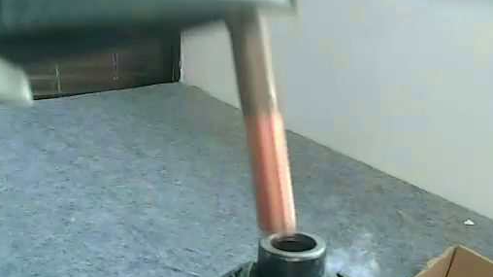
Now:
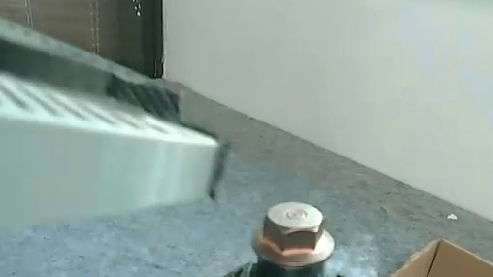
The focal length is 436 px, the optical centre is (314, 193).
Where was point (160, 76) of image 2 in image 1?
[177, 80]
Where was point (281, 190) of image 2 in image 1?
[297, 194]
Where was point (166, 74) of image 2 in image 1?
[183, 78]
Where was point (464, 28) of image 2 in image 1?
[482, 33]
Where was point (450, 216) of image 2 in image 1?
[467, 222]
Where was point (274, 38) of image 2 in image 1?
[290, 43]
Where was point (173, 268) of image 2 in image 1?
[190, 271]
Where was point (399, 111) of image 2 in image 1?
[415, 115]
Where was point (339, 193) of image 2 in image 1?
[354, 198]
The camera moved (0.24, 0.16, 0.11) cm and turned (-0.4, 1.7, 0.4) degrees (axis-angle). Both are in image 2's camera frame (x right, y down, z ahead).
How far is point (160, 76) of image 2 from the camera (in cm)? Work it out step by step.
Same point in image 1: (177, 80)
Lens distortion: small
With the camera's turn undone = (177, 80) rotated by (0.4, -1.7, -0.4) degrees = (162, 77)
Disparity in x = 162 − 160 = 2 px, too small to triangulate
Depth ≈ 74.1 cm
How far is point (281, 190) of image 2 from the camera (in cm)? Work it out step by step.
Same point in image 1: (297, 194)
Lens distortion: small
With the camera's turn undone = (297, 194) rotated by (0.4, -1.7, -0.4) degrees = (284, 191)
Disparity in x = 284 − 281 = 3 px, too small to triangulate
Depth ≈ 45.8 cm
